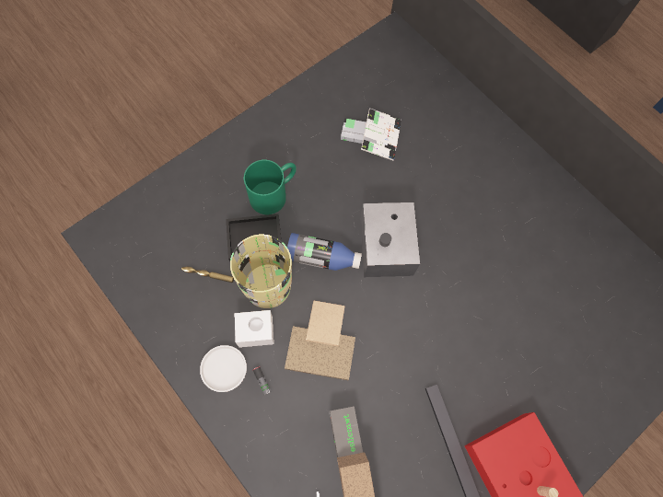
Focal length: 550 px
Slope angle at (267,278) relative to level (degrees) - 0°
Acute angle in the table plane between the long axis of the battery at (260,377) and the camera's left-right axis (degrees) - 63°
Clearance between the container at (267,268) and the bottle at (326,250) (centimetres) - 1.0 centimetres
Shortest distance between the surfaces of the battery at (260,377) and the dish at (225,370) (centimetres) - 1.1 centimetres
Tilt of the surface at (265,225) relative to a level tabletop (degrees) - 0°
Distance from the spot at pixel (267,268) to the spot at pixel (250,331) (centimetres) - 14.6 centimetres
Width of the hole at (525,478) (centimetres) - 2.3 centimetres
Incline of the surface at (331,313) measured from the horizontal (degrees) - 14°
